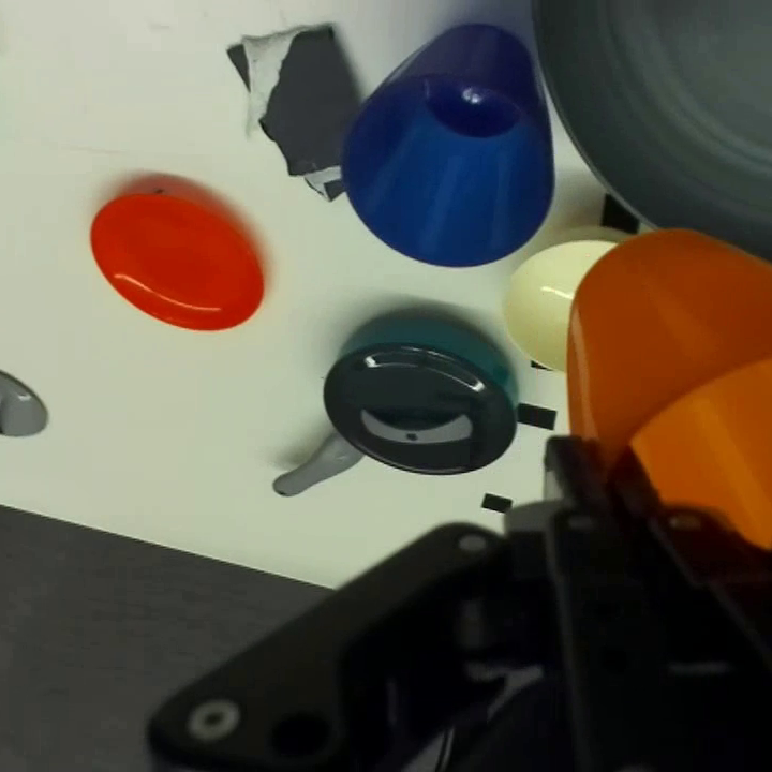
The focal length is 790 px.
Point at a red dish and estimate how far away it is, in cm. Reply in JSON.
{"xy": [177, 256], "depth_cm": 42.3}
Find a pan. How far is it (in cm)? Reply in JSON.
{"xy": [420, 396], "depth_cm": 43.8}
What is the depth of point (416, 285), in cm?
42.2
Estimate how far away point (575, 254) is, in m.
0.366
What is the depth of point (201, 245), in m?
0.418
